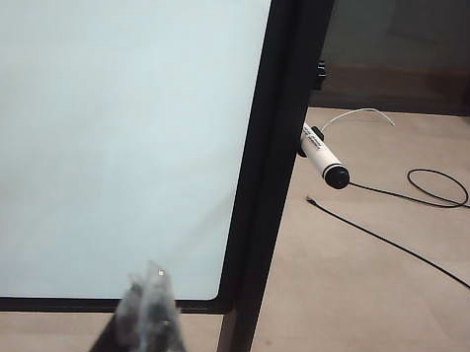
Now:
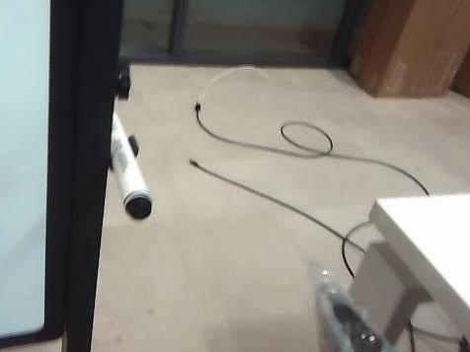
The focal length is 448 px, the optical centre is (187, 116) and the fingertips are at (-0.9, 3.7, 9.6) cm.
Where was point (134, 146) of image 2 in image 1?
[319, 134]
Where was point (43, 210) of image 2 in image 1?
[233, 185]
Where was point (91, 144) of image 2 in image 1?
[287, 128]
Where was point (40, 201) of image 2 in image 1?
[231, 178]
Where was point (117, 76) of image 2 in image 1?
[317, 67]
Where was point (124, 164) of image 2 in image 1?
[318, 144]
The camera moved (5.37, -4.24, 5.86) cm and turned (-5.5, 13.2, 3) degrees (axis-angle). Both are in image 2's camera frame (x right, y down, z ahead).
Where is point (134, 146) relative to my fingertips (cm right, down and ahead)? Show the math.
In image 1: (319, 134)
Lens distortion: small
Corrected for the turn = (319, 134) rotated by (5.5, -13.2, -3) degrees = (212, 87)
Shift in x = 212 − 134 = 78 px
Pixels from centre = 212 − 187 = 25 px
Depth = (focal length × move right − pixels from centre × move ahead) / shift = (448 × 5.37 − 25 × 5.86) / 78 = (2405.76 − 146.5) / 78 = 2259.26 / 78 = 29.0 cm
Right of the camera = (x − centre x) × depth / focal length = (134 − 187) × 29.0 / 448 = -3.4 cm
Down from the camera = (y − centre y) × depth / focal length = (146 − 116) × 29.0 / 448 = 1.9 cm
From the fingertips = (right, down, depth) − fingertips = (-3.4, 1.9, 29.0) − (-0.9, 3.7, 9.6) = (-2.5, -1.8, 19.4) cm
Would closing now pinch that exact spot? no
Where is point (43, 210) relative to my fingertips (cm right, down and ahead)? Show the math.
In image 1: (233, 185)
Lens distortion: small
Corrected for the turn = (233, 185) rotated by (5.5, -13.2, -3) degrees = (132, 142)
Shift in x = 132 − 43 = 89 px
Pixels from centre = 132 − 187 = -55 px
Depth = (focal length × move right − pixels from centre × move ahead) / shift = (448 × 5.37 − (-55) × 5.86) / 89 = (2405.76 − (-322.3)) / 89 = 2728.06 / 89 = 30.7 cm
Right of the camera = (x − centre x) × depth / focal length = (43 − 187) × 30.7 / 448 = -9.9 cm
Down from the camera = (y − centre y) × depth / focal length = (210 − 116) × 30.7 / 448 = 6.4 cm
From the fingertips = (right, down, depth) − fingertips = (-9.9, 6.4, 30.7) − (-0.9, 3.7, 9.6) = (-9.0, 2.7, 21.1) cm
Would closing now pinch that exact spot? no
